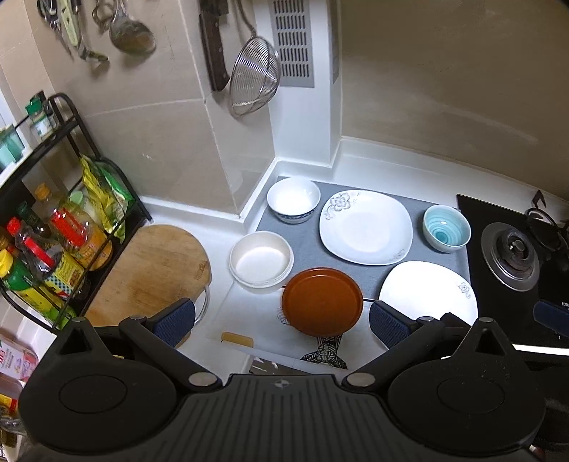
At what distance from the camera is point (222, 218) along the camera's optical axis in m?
0.588

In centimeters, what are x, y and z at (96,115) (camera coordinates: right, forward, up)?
(-38.3, 41.7, 23.9)

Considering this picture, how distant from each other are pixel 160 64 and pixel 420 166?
0.705 meters

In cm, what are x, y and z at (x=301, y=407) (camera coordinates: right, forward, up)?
(0.4, 5.1, -3.9)

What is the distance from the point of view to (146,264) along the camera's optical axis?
1.874ft

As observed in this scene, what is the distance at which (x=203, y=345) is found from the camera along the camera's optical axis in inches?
17.96

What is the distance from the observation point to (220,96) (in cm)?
37.9

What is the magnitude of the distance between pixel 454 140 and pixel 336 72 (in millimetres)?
375

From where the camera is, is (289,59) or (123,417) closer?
(123,417)

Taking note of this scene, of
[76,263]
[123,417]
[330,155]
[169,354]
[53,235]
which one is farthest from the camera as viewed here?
[330,155]

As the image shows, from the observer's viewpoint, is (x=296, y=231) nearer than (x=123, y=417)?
No

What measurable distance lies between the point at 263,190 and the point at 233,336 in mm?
342

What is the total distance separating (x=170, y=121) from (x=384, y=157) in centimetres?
58.9

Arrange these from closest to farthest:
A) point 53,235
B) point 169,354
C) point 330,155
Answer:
1. point 169,354
2. point 53,235
3. point 330,155

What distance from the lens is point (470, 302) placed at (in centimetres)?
43.3

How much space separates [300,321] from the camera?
1.550ft

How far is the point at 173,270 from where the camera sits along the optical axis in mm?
559

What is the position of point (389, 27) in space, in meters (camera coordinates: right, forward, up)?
(0.236, 0.448, 0.463)

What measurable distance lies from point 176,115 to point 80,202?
375 millimetres

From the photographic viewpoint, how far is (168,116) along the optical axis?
0.386 meters

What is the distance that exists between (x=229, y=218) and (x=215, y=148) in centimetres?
19.2

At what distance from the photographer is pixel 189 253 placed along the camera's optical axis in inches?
22.89
